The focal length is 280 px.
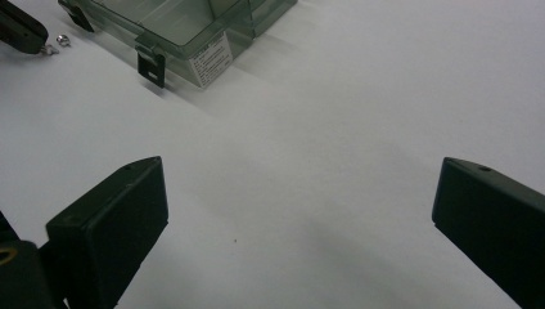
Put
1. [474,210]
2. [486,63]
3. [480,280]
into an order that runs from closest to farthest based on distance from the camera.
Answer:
[474,210] → [480,280] → [486,63]

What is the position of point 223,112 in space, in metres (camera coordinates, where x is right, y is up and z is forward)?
(-0.035, 0.030, 0.201)

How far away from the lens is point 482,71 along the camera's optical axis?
192 millimetres

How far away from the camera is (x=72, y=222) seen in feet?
0.183

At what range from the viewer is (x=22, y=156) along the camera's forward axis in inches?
8.03

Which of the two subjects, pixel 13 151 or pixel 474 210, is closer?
pixel 474 210

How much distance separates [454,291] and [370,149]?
8.4cm

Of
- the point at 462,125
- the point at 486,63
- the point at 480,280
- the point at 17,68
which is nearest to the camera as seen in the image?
the point at 480,280

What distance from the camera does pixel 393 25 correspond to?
0.223 m

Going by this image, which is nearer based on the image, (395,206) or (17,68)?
(395,206)

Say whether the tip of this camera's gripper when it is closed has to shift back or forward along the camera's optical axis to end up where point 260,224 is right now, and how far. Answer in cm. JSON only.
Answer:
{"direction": "forward", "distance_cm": 4.8}

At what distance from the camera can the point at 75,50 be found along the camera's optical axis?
0.255 meters

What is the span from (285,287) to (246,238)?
0.033m

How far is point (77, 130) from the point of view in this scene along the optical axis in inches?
8.26

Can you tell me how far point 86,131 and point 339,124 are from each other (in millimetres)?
185

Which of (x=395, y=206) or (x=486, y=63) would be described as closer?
(x=395, y=206)

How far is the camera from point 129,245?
69 mm

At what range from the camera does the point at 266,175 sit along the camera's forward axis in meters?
0.174

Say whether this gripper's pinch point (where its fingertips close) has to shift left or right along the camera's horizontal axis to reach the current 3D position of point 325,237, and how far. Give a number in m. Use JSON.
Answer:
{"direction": "right", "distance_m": 0.021}

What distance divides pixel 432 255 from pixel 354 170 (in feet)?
0.195

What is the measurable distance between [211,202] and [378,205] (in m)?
0.098

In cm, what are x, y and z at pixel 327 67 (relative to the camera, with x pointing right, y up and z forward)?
(4.2, 6.5, 21.0)

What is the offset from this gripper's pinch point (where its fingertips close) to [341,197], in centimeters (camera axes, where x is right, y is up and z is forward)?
(3.1, -1.9, 5.0)

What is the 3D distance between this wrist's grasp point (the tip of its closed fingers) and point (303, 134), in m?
0.076

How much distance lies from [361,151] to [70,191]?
19.3cm

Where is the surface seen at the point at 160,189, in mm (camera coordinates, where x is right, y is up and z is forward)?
(-34, -11, 85)

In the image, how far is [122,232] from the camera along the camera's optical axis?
0.066 metres
